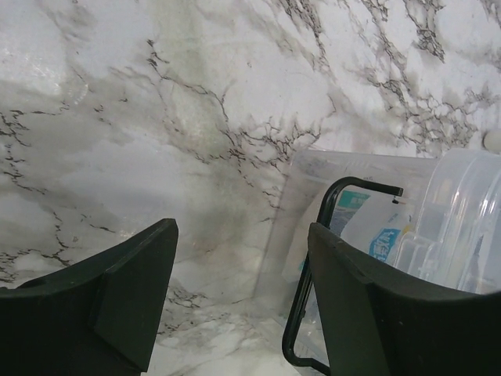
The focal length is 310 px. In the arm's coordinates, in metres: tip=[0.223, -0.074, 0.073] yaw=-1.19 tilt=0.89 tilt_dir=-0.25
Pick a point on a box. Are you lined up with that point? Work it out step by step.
Box: pixel (462, 211)
Where the gripper would land if lowered straight down: (186, 205)
Offset right in the image ≈ 0.079 m
Offset up in the image ≈ 0.011 m
Image right, in the arm's axes = (cos(yaw), sin(yaw)) = (cos(-1.19), sin(-1.19)) = (0.372, -0.928)
Image up, in the arm's axes = (-sin(yaw), cos(yaw)) = (0.928, 0.372)
Move = offset right × image right + offset up × image up = 0.079 × (0.372, -0.928) + 0.011 × (0.928, 0.372) = (0.040, -0.069) m
Target = tip + move = (0.223, -0.074) + (0.040, -0.069) = (0.263, -0.143) m
Distance to move = √(0.040² + (-0.069)²) = 0.080 m
Lined up (within 0.02 m)? 0.080 ≥ 0.02, so no
